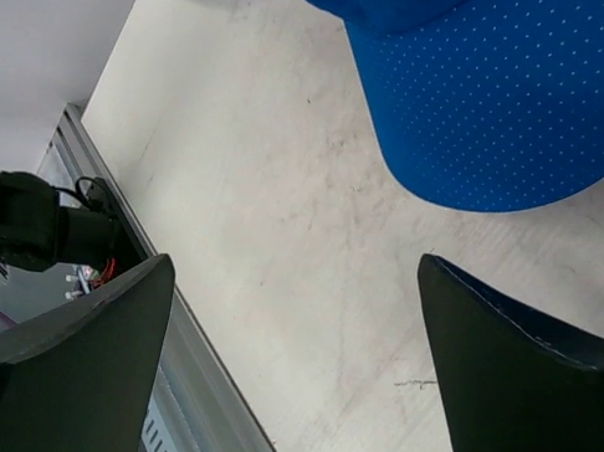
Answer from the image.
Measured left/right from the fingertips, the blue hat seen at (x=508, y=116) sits 3.0 in to the right.
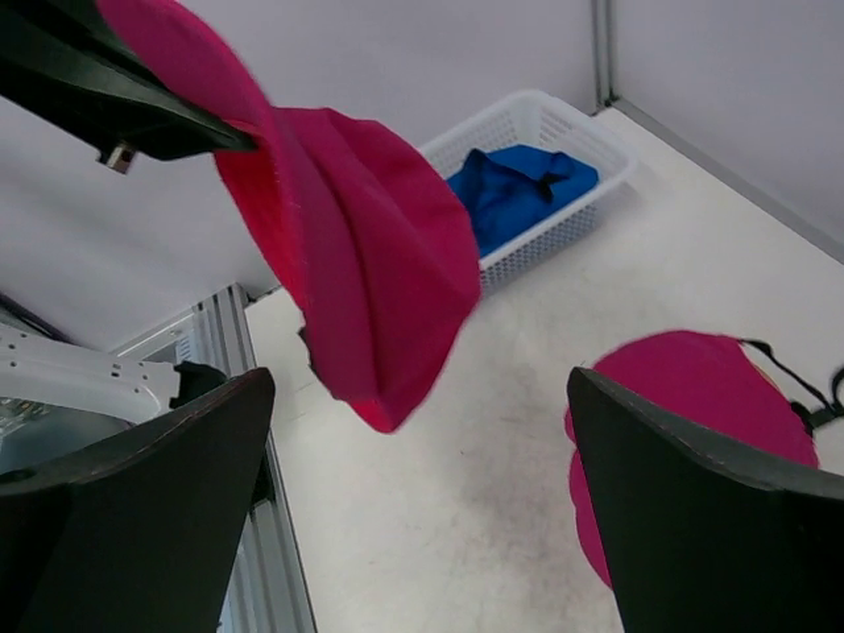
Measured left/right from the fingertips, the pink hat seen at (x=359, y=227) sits 1.0 in to the left.
